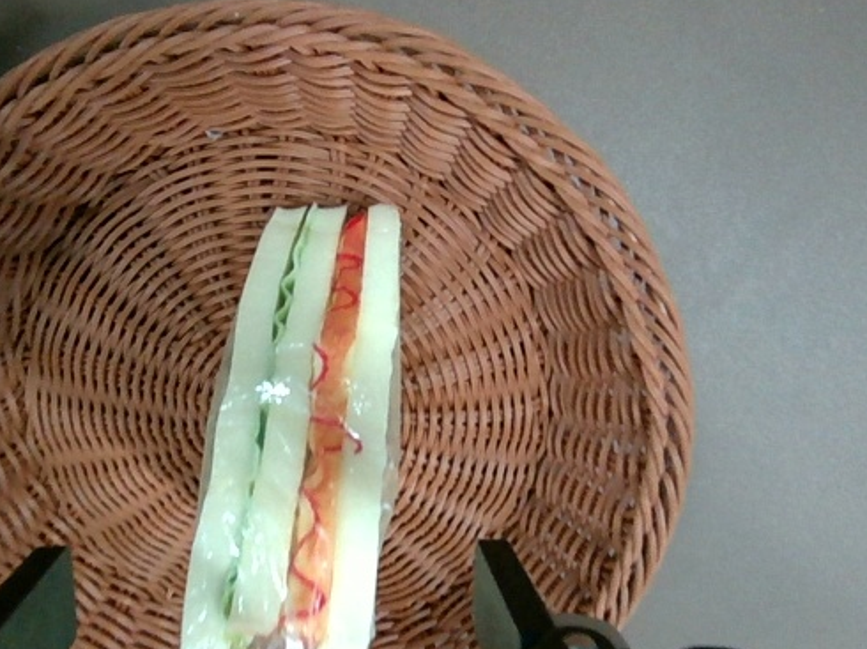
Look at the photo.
1. Find: distance between gripper tips and the sandwich near [301, 460].
Options: 0.5 inches | 1.3 inches | 0.7 inches | 0.9 inches
1.3 inches
2. sideways move needed to align with the basket near [540, 301]?
Options: 3.1 inches to the right | 3.1 inches to the left
3.1 inches to the right
3. How far ahead of your fingertips is the basket near [540, 301], counting only the way the gripper faces?
Options: 6.8 inches | 2.5 inches | 1.5 inches | 4.1 inches
4.1 inches
